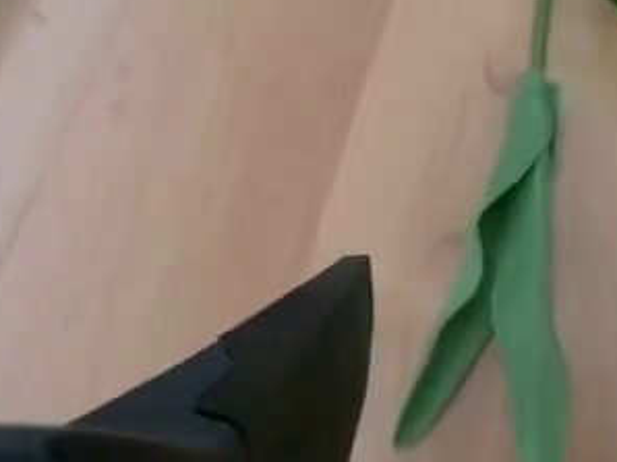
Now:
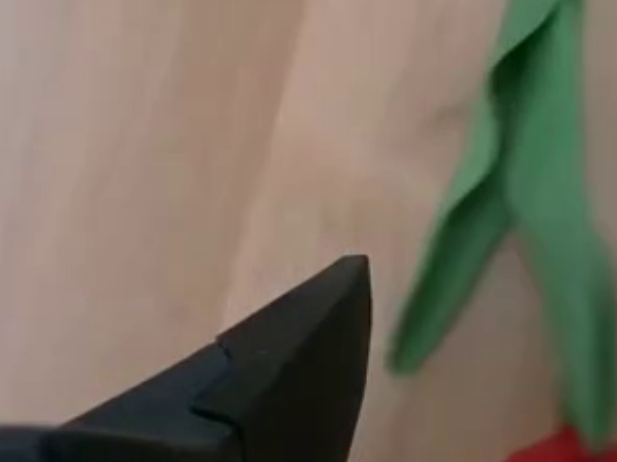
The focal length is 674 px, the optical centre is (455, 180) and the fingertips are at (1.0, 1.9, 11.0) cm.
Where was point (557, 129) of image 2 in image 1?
[531, 261]
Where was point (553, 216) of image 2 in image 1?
[525, 331]
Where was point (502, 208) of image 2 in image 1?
[487, 321]
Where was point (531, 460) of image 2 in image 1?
out of view
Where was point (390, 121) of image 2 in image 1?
[405, 244]
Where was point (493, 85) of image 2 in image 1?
[481, 218]
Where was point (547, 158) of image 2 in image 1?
[523, 284]
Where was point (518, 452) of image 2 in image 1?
out of view
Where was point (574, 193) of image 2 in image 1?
[542, 313]
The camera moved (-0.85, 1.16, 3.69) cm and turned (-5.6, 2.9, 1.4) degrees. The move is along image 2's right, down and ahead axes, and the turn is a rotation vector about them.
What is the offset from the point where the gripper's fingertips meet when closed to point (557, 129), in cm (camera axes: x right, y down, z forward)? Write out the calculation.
Same point in image 1: (531, 261)
Lens distortion: small
With the camera's turn undone = (531, 261) rotated by (5.6, -2.9, -1.4) degrees = (497, 193)
Disparity in y = 193 - 129 = 64 px
Pixels from centre = 193 - 180 = 13 px
Depth = (focal length * move down - pixels from centre * move ahead) / disparity = (674 * 1.16 - 13 * 3.69) / 64 = (781.84 - 47.97) / 64 = 733.87 / 64 = 11.5 cm
Right of the camera = (x - centre x) * depth / focal length = (557 - 455) * 11.5 / 674 = 1.7 cm
Down from the camera = (y - centre y) * depth / focal length = (129 - 180) * 11.5 / 674 = -0.9 cm
Offset = (right, down, depth) - fingertips = (1.7, -0.9, 11.5) - (1.0, 1.9, 11.0) = (0.7, -2.8, 0.5) cm
Between the fingers? no
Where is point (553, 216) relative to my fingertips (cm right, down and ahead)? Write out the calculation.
Same point in image 1: (525, 331)
Lens distortion: small
With the camera's turn undone = (525, 331) rotated by (5.6, -2.9, -1.4) degrees = (493, 261)
Disparity in x = 493 - 553 = -60 px
Pixels from centre = 493 - 455 = 38 px
Depth = (focal length * move right - pixels from centre * move ahead) / disparity = (674 * (-0.85) - 38 * 3.69) / (-60) = (-572.9 - 140.22) / (-60) = -713.12 / (-60) = 11.9 cm
Right of the camera = (x - centre x) * depth / focal length = (553 - 455) * 11.9 / 674 = 1.7 cm
Down from the camera = (y - centre y) * depth / focal length = (216 - 180) * 11.9 / 674 = 0.6 cm
Offset = (right, down, depth) - fingertips = (1.7, 0.6, 11.9) - (1.0, 1.9, 11.0) = (0.7, -1.3, 0.9) cm
Between the fingers? maybe
